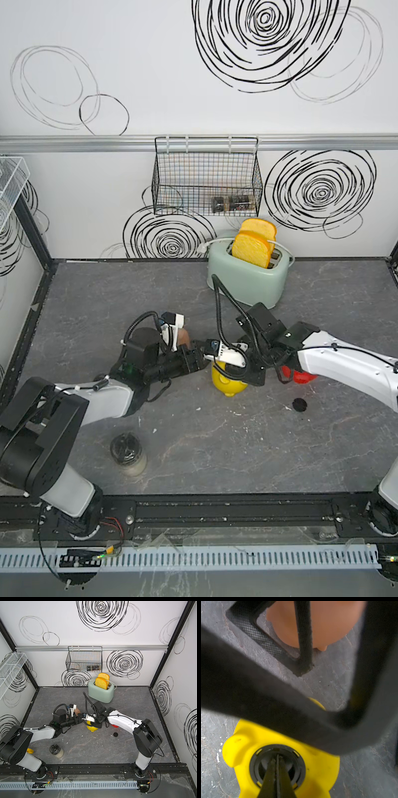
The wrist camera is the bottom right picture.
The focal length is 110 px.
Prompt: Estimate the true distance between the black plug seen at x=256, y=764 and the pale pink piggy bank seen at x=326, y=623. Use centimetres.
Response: 14.4 cm

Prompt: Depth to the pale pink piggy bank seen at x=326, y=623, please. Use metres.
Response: 0.125 m

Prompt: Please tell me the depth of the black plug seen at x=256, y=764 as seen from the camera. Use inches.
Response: 3.3 in

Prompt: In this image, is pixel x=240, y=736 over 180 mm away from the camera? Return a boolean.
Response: false

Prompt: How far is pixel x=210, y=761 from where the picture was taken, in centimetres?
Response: 13.9 cm

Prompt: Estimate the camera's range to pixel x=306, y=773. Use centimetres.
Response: 9.0 cm

